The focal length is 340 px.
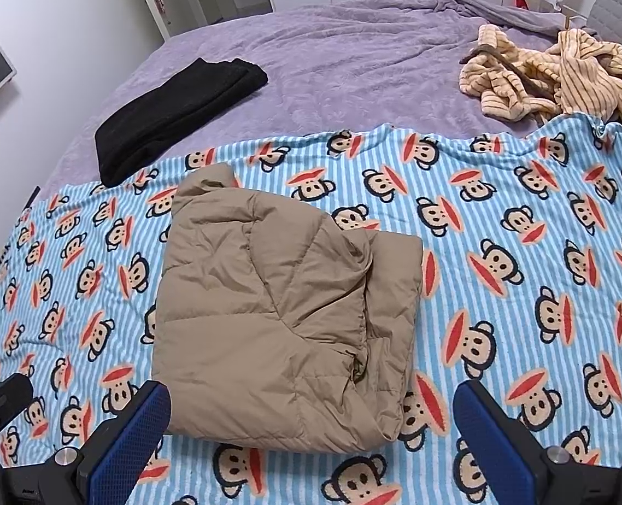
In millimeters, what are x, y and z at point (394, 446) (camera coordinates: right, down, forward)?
(93, 211, 316)

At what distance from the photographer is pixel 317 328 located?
315mm

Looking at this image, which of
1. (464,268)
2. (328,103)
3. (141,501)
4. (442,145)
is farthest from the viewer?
(328,103)

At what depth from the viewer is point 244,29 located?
1123 mm

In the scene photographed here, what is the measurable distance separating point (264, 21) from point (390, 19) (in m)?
0.513

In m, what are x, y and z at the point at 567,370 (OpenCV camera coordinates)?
(0.333, 0.142, 0.321)

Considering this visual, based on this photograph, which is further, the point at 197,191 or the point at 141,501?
the point at 197,191

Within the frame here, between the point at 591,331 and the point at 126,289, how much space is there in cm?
71.1

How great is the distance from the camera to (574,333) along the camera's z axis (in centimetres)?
34.4

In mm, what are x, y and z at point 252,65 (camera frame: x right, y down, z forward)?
(-149, -493, 772)

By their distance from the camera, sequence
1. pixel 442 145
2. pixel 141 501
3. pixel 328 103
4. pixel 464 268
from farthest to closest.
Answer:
pixel 328 103
pixel 442 145
pixel 464 268
pixel 141 501

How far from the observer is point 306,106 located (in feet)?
2.273

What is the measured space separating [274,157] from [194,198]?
21.1cm

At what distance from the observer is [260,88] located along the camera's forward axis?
2.598 ft

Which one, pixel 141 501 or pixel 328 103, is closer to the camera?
pixel 141 501

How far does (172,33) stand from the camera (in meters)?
1.833

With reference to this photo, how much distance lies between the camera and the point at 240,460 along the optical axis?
0.330 m

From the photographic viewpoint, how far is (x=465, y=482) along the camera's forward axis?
0.897 feet

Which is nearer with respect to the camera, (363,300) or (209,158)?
(363,300)

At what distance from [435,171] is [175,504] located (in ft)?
2.090

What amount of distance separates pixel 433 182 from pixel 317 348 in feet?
1.232

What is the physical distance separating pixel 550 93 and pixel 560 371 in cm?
62.6

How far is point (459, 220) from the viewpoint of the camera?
48.1cm
